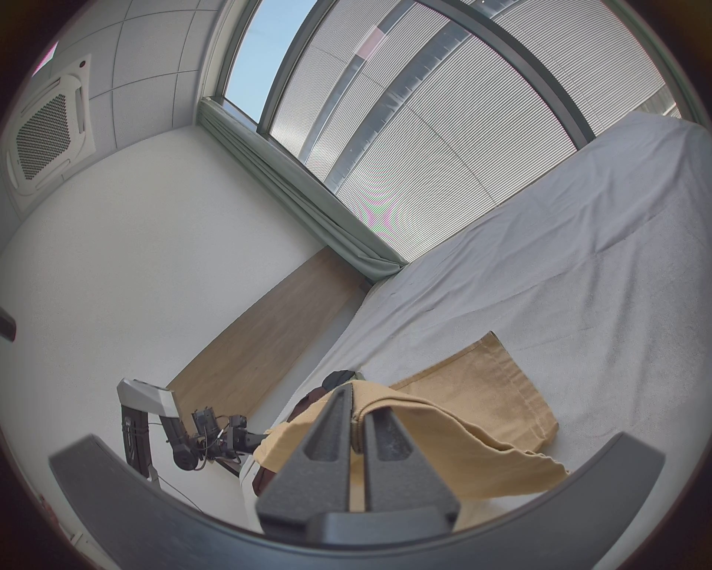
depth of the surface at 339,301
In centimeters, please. Looks like 130.9 centimeters.
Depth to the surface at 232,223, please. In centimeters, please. 116.6 centimeters, roughly.
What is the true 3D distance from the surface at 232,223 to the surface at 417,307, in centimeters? Straight line: 129.0 centimeters.
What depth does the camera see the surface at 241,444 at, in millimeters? 289 millimeters, roughly.
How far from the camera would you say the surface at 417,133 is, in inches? Depth: 33.8 inches.
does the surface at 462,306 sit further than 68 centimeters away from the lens no
